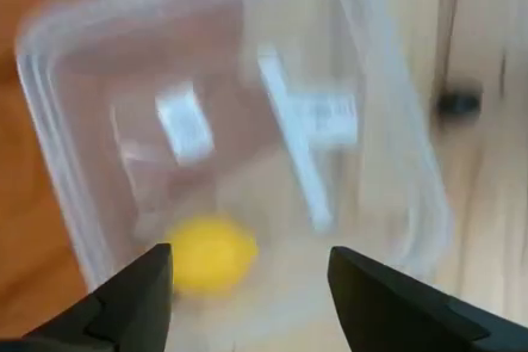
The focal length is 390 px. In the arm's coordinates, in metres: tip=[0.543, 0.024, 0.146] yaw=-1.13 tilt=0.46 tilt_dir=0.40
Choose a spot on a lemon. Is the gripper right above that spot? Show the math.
Lemon: pixel (209, 255)
Where the gripper would land: (224, 250)
Error right in the image ≈ -0.008 m
Error up in the image ≈ -0.003 m
Image right, in the arm's axes = (cos(yaw), sin(yaw)) = (cos(-1.13), sin(-1.13)) = (0.427, -0.904)
Image up, in the arm's axes = (-sin(yaw), cos(yaw)) = (0.904, 0.427)
Move = error right × image right + error up × image up = -0.008 × (0.427, -0.904) + (-0.003) × (0.904, 0.427) = (-0.006, 0.006) m
New position = tip + move = (0.543, 0.024) + (-0.006, 0.006) = (0.537, 0.030) m
Distance to move = √((-0.006)² + 0.006²) = 0.008 m
Lined up (within 0.02 m)? 0.008 < 0.02, so yes
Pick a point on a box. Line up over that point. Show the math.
Box: pixel (230, 156)
Where the gripper would land: (224, 250)
Error right in the image ≈ 0.006 m
Error up in the image ≈ 0.057 m
Image right, in the arm's axes = (cos(yaw), sin(yaw)) = (cos(-1.13), sin(-1.13)) = (0.427, -0.904)
Image up, in the arm's axes = (-sin(yaw), cos(yaw)) = (0.904, 0.427)
Move = error right × image right + error up × image up = 0.006 × (0.427, -0.904) + 0.057 × (0.904, 0.427) = (0.054, 0.019) m
New position = tip + move = (0.543, 0.024) + (0.054, 0.019) = (0.597, 0.043) m
Distance to move = √(0.054² + 0.019²) = 0.057 m
Already lined up (within 0.02 m)? 0.057 ≥ 0.02, so no
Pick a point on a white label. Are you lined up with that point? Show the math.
White label: pixel (314, 110)
Where the gripper would land: (224, 250)
Error right in the image ≈ 0.060 m
Error up in the image ≈ 0.088 m
Image right, in the arm's axes = (cos(yaw), sin(yaw)) = (cos(-1.13), sin(-1.13)) = (0.427, -0.904)
Image up, in the arm's axes = (-sin(yaw), cos(yaw)) = (0.904, 0.427)
Move = error right × image right + error up × image up = 0.060 × (0.427, -0.904) + 0.088 × (0.904, 0.427) = (0.105, -0.017) m
New position = tip + move = (0.543, 0.024) + (0.105, -0.017) = (0.648, 0.007) m
Distance to move = √(0.105² + (-0.017)²) = 0.106 m
Lined up (within 0.02 m)? 0.106 ≥ 0.02, so no
